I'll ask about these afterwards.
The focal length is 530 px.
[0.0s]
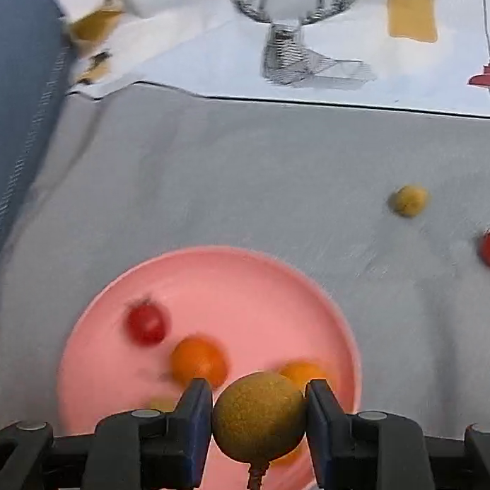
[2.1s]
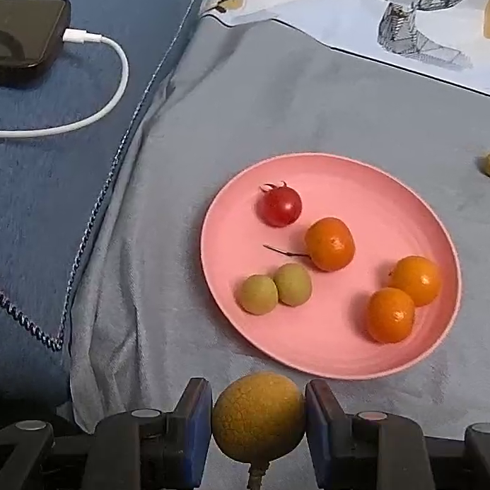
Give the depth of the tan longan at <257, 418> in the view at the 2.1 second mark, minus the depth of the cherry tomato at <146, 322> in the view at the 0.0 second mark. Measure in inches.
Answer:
-9.1 inches
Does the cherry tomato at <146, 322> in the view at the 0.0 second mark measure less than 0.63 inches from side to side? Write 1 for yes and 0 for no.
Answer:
0
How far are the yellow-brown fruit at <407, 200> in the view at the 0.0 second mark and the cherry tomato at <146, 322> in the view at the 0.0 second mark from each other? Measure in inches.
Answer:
9.5 inches
